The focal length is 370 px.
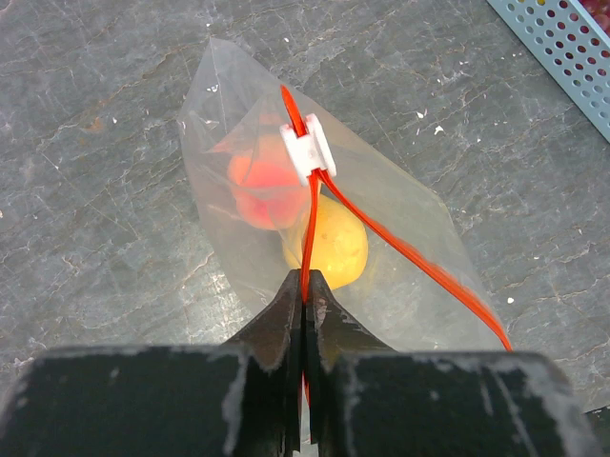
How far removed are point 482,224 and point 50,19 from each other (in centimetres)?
48.3

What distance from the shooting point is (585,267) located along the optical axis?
1.350ft

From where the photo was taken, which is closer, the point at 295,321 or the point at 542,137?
the point at 295,321

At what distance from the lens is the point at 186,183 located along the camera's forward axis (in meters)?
0.373

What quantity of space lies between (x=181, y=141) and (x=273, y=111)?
9.7 centimetres

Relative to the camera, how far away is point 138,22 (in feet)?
1.194

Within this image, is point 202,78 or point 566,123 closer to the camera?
point 202,78

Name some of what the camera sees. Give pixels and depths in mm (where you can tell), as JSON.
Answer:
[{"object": "yellow mango", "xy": [335, 249], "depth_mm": 308}, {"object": "small white slider", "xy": [307, 149]}, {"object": "zip-top bag", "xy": [230, 106], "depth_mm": 378}]

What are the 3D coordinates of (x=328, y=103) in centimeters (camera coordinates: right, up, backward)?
(1.8, 12.8, -38.2)

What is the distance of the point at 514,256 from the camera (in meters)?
0.404

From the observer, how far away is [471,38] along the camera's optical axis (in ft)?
1.288

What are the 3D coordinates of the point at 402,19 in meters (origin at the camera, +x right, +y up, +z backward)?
(0.096, 0.218, -0.386)

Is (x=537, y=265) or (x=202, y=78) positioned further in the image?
(x=537, y=265)

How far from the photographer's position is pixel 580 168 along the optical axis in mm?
408

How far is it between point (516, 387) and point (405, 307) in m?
0.381

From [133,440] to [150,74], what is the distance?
0.405 meters

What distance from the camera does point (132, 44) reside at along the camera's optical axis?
36.4 centimetres

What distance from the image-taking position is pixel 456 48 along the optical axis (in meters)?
0.392
